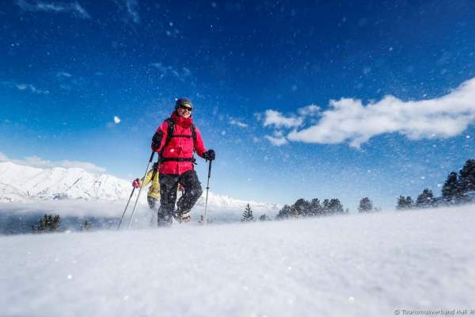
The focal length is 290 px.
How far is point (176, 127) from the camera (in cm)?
372.5
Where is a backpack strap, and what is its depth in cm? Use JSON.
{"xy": [172, 135], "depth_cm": 368.5}
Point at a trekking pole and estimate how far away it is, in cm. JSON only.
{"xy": [140, 189], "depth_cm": 418.6}
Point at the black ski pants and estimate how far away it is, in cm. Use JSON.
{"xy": [172, 195], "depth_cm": 365.8}
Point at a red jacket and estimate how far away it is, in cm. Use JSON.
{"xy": [179, 145], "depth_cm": 366.2}
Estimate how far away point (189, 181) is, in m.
3.648
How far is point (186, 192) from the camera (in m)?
3.674
